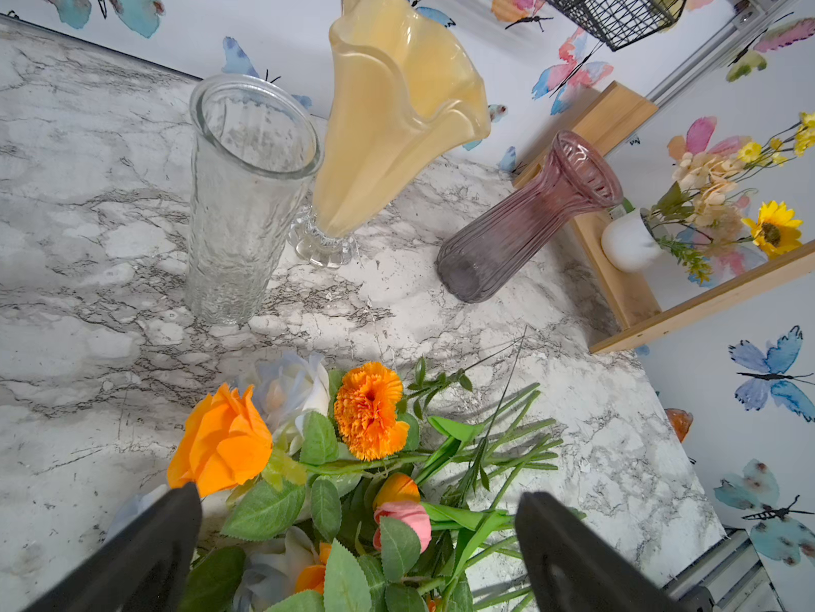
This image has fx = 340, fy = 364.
**If this image were split down the middle into two tiles, which tile would hold the purple vase at <574, 185>, right or left?**
right

**With y measured upward from the image's bottom edge, is the y of the pink bud less than the y of the yellow vase at <408, 100>?**
yes

**A gripper starting at the camera moves straight at a fixed speed. Which of the purple vase at <574, 185> or the orange rose at <221, 455> takes less time to reach?**
the orange rose

**Dragging a cursor across the photo from the right edge to the left edge, which would it pass first, the pink bud or the purple vase at <574, 185>?**
the purple vase

**To bring the camera into contact with one of the purple vase at <574, 185> or the yellow vase at <408, 100>, which needs more travel?**
the purple vase

**If a cloth is pulled across the picture starting from the left edge, which gets covered first: the yellow vase at <408, 100> or the orange rose at <221, 455>?**
the orange rose

